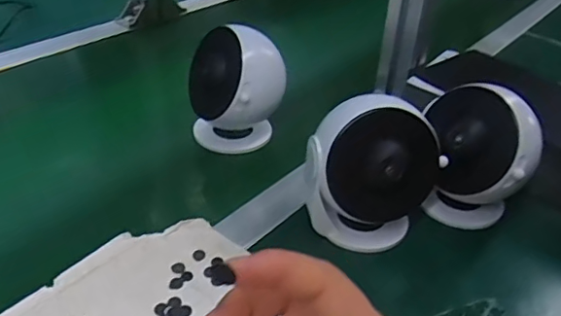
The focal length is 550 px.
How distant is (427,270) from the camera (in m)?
0.53

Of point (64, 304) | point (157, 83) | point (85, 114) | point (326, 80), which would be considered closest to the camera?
point (64, 304)

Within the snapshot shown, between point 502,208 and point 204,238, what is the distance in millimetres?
286

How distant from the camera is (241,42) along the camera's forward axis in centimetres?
54.4

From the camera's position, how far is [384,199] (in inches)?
17.47

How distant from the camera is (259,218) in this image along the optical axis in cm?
64.0

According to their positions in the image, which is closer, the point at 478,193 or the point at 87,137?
the point at 478,193

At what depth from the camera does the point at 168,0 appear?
0.89 meters

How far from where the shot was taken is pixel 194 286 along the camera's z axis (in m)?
0.43

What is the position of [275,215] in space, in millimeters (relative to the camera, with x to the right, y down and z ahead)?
(-5, 66, 628)

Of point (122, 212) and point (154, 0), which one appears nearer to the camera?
point (154, 0)

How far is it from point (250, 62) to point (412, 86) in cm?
17.8

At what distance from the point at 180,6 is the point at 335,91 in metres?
0.78

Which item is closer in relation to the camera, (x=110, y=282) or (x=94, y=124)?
(x=110, y=282)

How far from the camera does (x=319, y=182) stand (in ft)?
1.48

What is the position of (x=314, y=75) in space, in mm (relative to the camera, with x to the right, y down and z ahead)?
(103, -249, 1640)

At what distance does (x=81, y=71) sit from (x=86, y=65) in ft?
0.06

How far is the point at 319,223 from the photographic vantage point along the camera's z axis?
0.48 metres

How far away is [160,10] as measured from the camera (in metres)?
0.88

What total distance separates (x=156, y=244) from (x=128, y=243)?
2.2cm

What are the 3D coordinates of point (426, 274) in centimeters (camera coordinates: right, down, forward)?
(14.4, 11.5, 53.5)

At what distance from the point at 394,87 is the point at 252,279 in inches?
18.37

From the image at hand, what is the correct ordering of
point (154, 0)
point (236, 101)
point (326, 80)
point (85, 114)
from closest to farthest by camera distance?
point (236, 101), point (154, 0), point (85, 114), point (326, 80)
